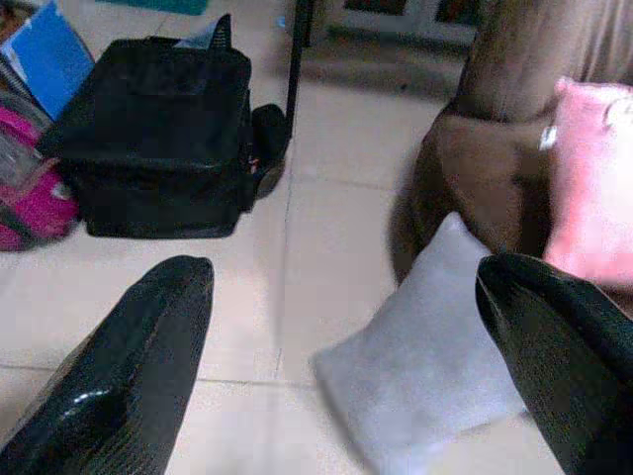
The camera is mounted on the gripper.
Operator: Tell me which of the spot at [37, 33] and the spot at [563, 347] sits nearer to the lens.
Robot: The spot at [563, 347].
Operator: Tell me which of the spot at [195, 293] and the spot at [329, 397] sits nearer to the lens.
Robot: The spot at [195, 293].
Operator: Tell me which of the spot at [316, 218] and the spot at [181, 93] sits nearer to the lens.
Robot: The spot at [181, 93].
Operator: From where this photo was taken, how far away is the spot at [415, 366]?
Robot: ~54.2 centimeters.
